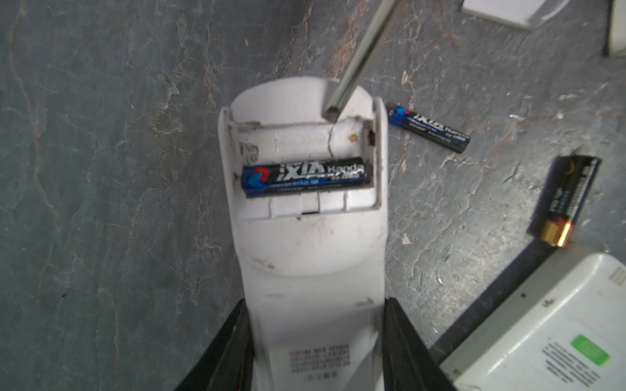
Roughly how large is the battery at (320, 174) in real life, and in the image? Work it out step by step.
Real size ≈ 4.5 cm
Edges: (241, 182), (371, 170)
Size in the image = √((371 - 241)² + (182 - 170)²) = 131 px
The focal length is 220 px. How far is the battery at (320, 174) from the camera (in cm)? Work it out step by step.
Depth = focal length · real size / size in the image = 220 · 4.5 / 131 = 7.6 cm
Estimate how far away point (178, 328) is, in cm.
17.5
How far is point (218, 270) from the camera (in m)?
0.163
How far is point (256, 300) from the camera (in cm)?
8.4
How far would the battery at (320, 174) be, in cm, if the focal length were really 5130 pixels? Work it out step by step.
Depth = focal length · real size / size in the image = 5130 · 4.5 / 131 = 176.2 cm
